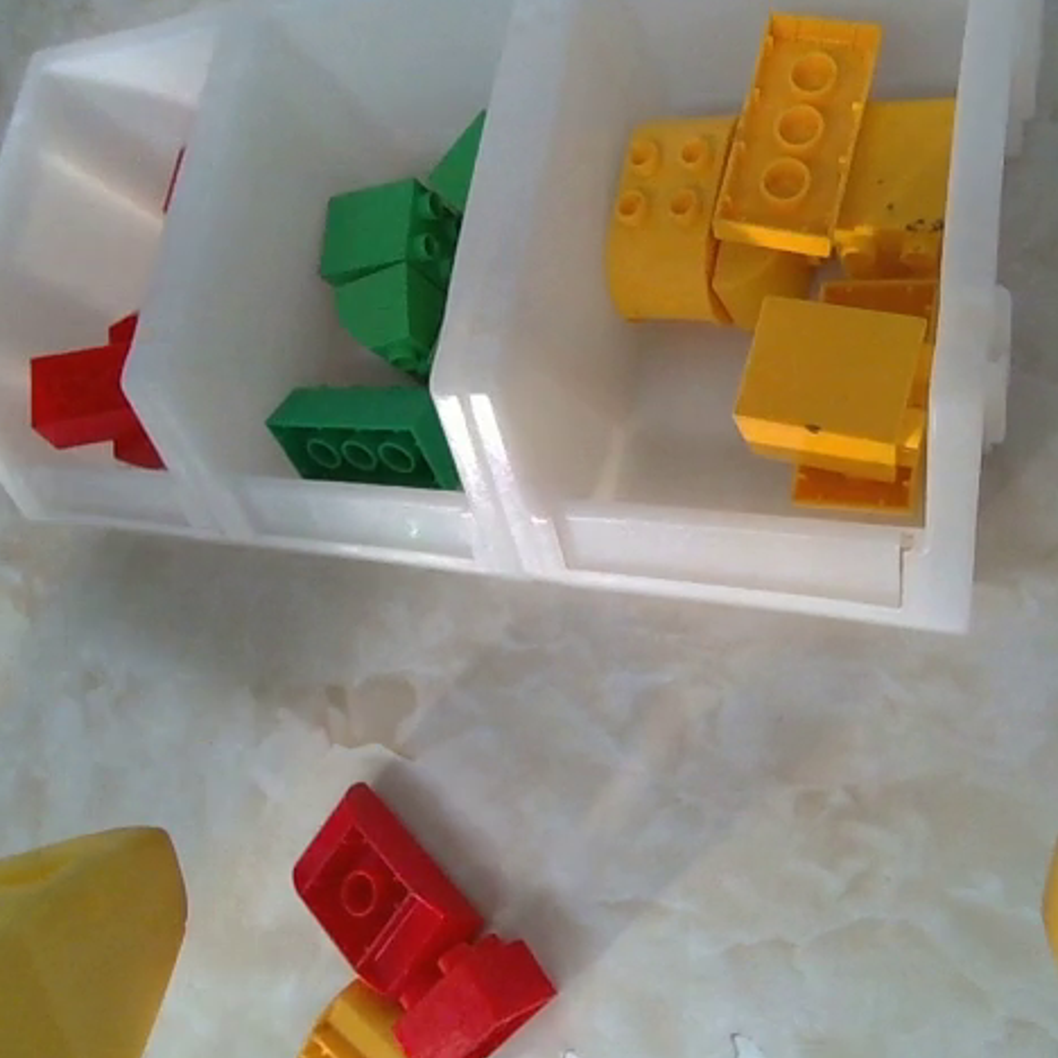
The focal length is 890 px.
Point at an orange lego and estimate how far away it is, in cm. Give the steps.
Position in the image: (787, 166)
Edges: (740, 118), (854, 146)
Span in pixels = sqrt((854 - 740)^2 + (146 - 118)^2) = 117 px
Actual span ≈ 3.2 cm
Distance = focal length * actual span / span in pixels = 890 * 3.2 / 117 = 24.3 cm
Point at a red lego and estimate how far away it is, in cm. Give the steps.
Position in the image: (387, 905)
Edges: (330, 939), (428, 855)
Span in pixels = sqrt((428 - 330)^2 + (939 - 855)^2) = 129 px
Actual span ≈ 3.7 cm
Distance = focal length * actual span / span in pixels = 890 * 3.7 / 129 = 25.5 cm
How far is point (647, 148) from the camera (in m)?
0.255
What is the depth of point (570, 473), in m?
0.247
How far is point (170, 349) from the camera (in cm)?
27.1
